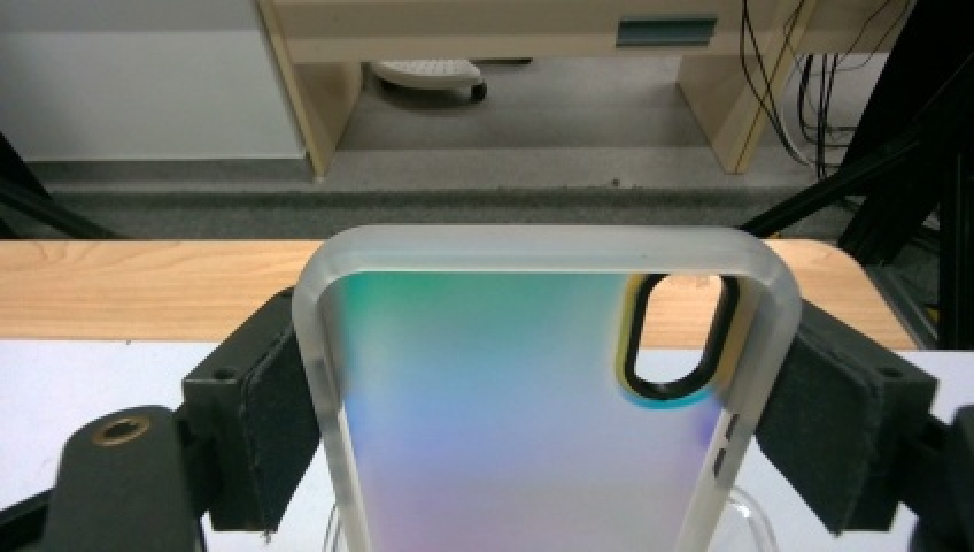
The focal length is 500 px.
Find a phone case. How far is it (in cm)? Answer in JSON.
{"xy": [506, 447], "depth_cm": 8.3}
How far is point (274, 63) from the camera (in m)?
1.195
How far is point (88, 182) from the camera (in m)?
1.454
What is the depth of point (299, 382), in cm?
7.4
